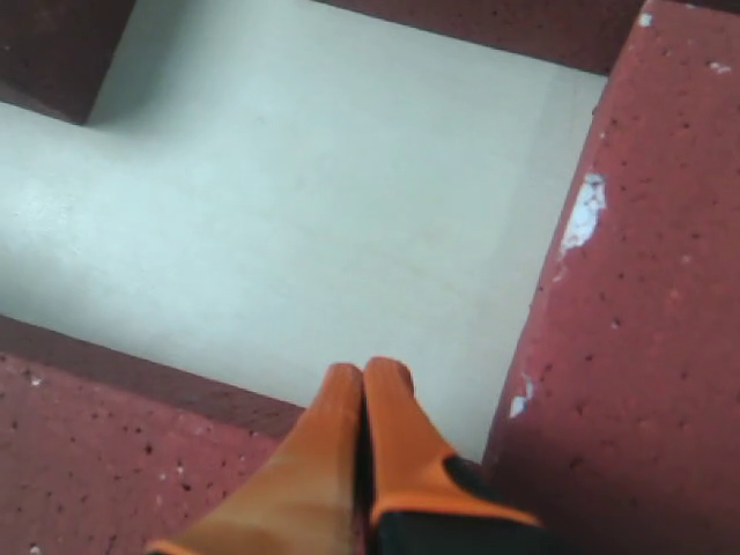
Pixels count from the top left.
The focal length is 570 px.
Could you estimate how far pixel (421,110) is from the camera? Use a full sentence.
Pixel (421,110) has a depth from the camera of 18.2 cm.

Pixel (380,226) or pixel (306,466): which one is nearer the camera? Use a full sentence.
Checking pixel (380,226) against pixel (306,466), the one with less depth is pixel (306,466).

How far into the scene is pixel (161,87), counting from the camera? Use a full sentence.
Pixel (161,87) is at a depth of 19.8 cm.

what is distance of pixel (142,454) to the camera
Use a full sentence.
The estimated depth of pixel (142,454) from the camera is 13.0 cm.

